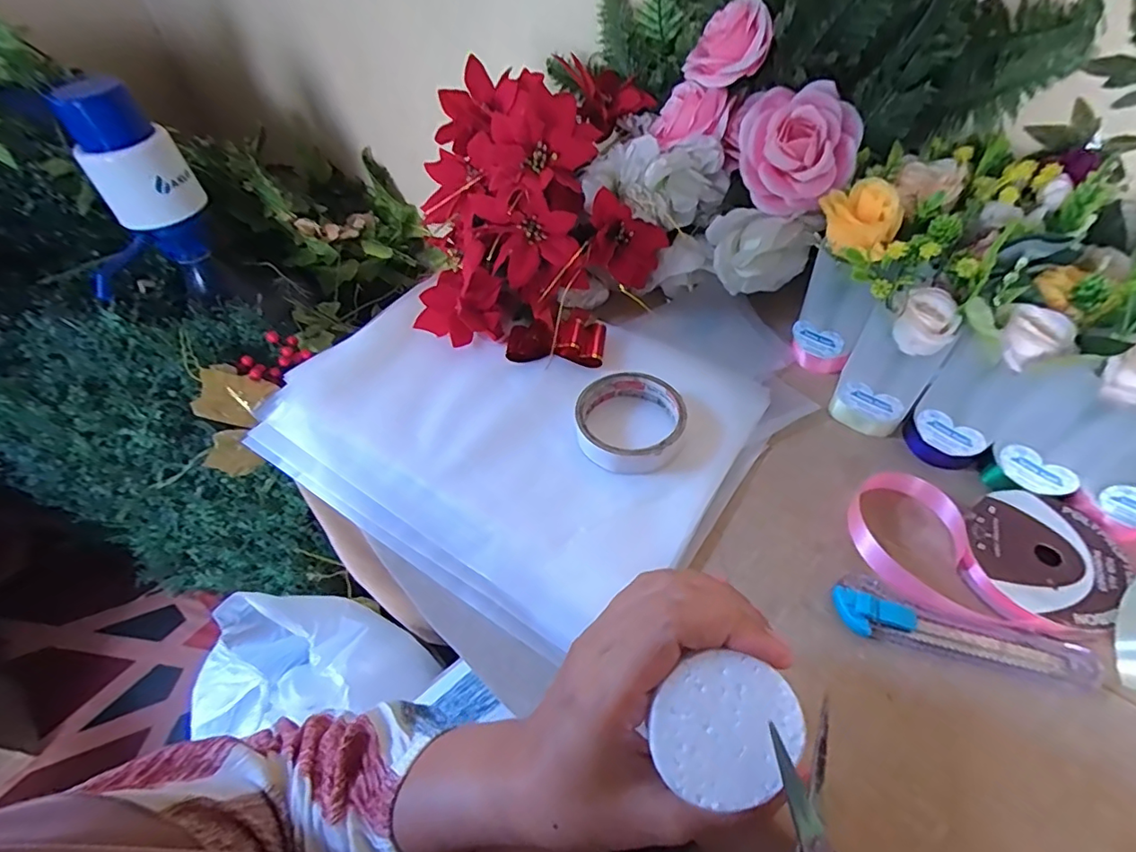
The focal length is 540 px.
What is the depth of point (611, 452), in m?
0.42
